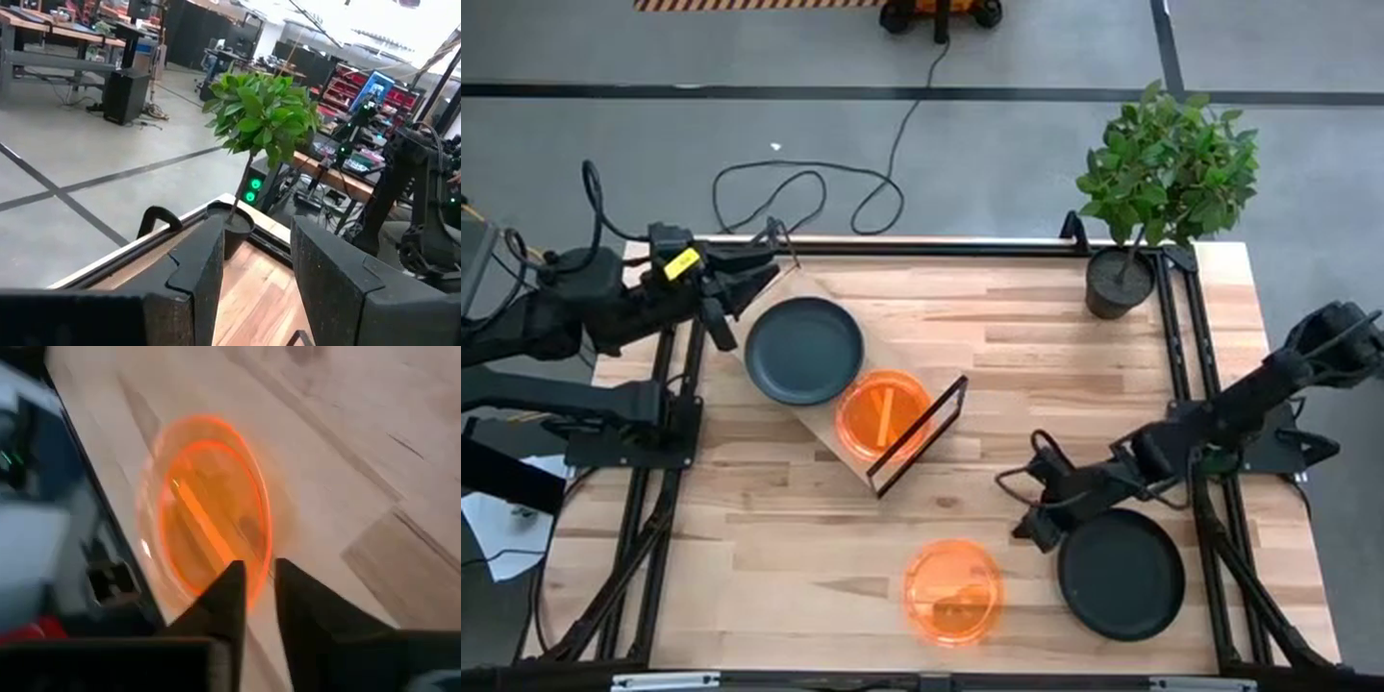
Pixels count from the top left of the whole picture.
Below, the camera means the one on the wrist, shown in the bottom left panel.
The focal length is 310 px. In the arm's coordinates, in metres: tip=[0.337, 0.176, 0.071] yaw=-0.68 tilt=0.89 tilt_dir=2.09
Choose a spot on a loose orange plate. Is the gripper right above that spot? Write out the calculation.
Loose orange plate: pixel (208, 503)
Going straight down, the gripper lands at: (364, 548)
Offset right in the image ≈ -0.120 m
Offset up in the image ≈ 0.021 m
Image right, in the arm's axes = (cos(yaw), sin(yaw)) = (cos(-0.68), sin(-0.68)) = (0.778, -0.629)
Image up, in the arm's axes = (-sin(yaw), cos(yaw)) = (0.629, 0.778)
Move = offset right × image right + offset up × image up = -0.120 × (0.778, -0.629) + 0.021 × (0.629, 0.778) = (-0.080, 0.092) m
New position = tip + move = (0.337, 0.176) + (-0.080, 0.092) = (0.257, 0.268) m
Length of the move = √((-0.080)² + 0.092²) = 0.122 m
Lined up (within 0.02 m)? 0.122 ≥ 0.02, so no
